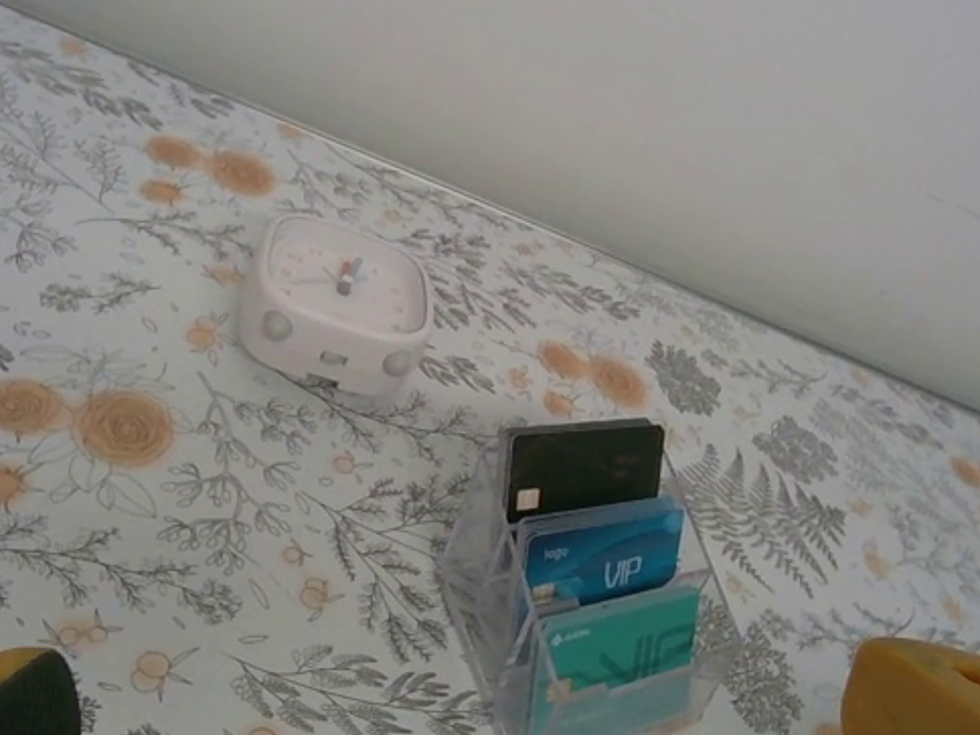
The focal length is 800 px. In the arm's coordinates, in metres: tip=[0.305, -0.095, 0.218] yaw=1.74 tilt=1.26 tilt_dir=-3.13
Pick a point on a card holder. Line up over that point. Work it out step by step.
Card holder: at (659, 675)
Spot straight below the gripper: below the picture
Offset right in the picture: about 0.166 m
Offset up in the picture: about 0.103 m
Picture right, in the arm's axes = (cos(yaw), sin(yaw)) = (cos(1.74), sin(1.74)) = (-0.168, 0.986)
Picture up, in the arm's axes = (-sin(yaw), cos(yaw)) = (-0.986, -0.168)
Move = offset right * picture right + offset up * picture up = 0.166 * (-0.168, 0.986) + 0.103 * (-0.986, -0.168) = (-0.129, 0.146) m
New position = tip + move = (0.305, -0.095) + (-0.129, 0.146) = (0.176, 0.051) m
Length of the move = sqrt((-0.129)^2 + 0.146^2) = 0.195 m
Lined up already (within 0.02 m)? 0.195 >= 0.02, so no
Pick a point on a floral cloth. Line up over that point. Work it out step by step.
Floral cloth: at (51, 458)
Spot straight below the gripper: below the picture
Offset right in the picture: about -0.086 m
Offset up in the picture: about 0.163 m
Picture right, in the arm's axes = (cos(yaw), sin(yaw)) = (cos(1.74), sin(1.74)) = (-0.168, 0.986)
Picture up, in the arm's axes = (-sin(yaw), cos(yaw)) = (-0.986, -0.168)
Move = offset right * picture right + offset up * picture up = -0.086 * (-0.168, 0.986) + 0.163 * (-0.986, -0.168) = (-0.146, -0.112) m
New position = tip + move = (0.305, -0.095) + (-0.146, -0.112) = (0.159, -0.207) m
Length of the move = sqrt((-0.146)^2 + (-0.112)^2) = 0.184 m
Lined up already (within 0.02 m)? 0.184 >= 0.02, so no
